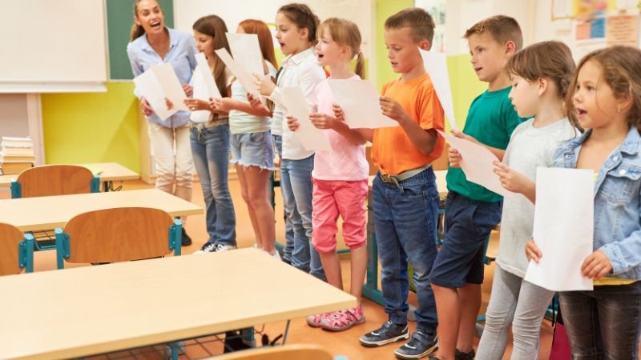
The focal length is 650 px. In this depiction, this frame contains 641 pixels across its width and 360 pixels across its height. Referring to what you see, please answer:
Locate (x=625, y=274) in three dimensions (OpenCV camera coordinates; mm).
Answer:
(721, 223, 1530)

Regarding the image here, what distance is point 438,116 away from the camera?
2.37 meters

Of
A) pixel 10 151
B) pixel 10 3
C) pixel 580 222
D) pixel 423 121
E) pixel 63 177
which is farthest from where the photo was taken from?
pixel 10 3

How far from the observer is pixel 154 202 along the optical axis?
2.73m

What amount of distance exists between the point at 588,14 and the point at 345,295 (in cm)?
407

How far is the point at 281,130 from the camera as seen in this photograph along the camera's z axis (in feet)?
11.1

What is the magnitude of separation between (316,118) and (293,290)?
1.24 meters

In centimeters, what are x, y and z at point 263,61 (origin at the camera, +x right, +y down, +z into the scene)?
(-32, -66, 359)

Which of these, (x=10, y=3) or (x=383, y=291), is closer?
(x=383, y=291)

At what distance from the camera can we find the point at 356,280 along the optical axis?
292cm

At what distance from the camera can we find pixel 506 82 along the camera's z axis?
2.12m

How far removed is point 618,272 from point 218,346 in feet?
5.88

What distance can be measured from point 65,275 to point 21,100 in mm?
5746

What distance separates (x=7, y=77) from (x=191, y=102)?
3.87 m

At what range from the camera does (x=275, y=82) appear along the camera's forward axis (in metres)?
3.54

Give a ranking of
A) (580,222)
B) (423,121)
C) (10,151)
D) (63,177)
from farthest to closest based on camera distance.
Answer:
(10,151) → (63,177) → (423,121) → (580,222)

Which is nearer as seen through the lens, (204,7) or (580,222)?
(580,222)

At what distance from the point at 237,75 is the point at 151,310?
6.30 ft

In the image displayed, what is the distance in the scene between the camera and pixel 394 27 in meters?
2.43

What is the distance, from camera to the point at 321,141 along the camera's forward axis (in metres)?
2.72

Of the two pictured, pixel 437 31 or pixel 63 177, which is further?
pixel 437 31

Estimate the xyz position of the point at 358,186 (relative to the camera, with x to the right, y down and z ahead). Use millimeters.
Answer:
(168, 27, 2863)

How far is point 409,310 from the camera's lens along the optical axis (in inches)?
122
